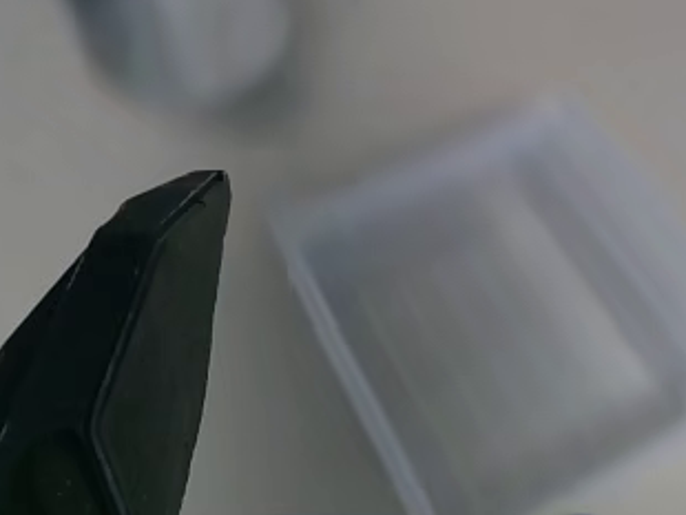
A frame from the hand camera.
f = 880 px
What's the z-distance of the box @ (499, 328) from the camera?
27.4 centimeters, roughly.
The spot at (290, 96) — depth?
That's 33.2 centimeters.
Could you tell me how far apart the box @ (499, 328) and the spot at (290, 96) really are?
12.2 centimeters
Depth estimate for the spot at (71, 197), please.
Looks like 31.1 centimeters.
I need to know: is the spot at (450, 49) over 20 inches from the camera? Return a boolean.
false
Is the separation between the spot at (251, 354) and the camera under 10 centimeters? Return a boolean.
false
